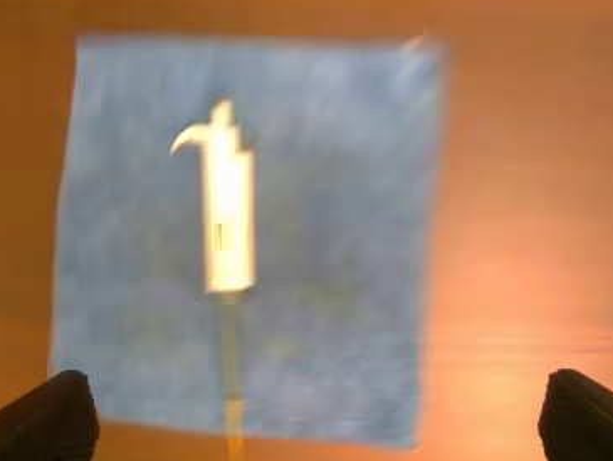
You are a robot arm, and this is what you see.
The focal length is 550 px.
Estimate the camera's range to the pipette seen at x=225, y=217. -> 42.1cm
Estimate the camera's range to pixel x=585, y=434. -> 7.9cm
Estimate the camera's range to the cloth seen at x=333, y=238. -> 42.4cm
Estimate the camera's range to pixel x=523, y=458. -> 41.6cm
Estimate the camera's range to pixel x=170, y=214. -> 43.4cm
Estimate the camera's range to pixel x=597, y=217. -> 41.1cm
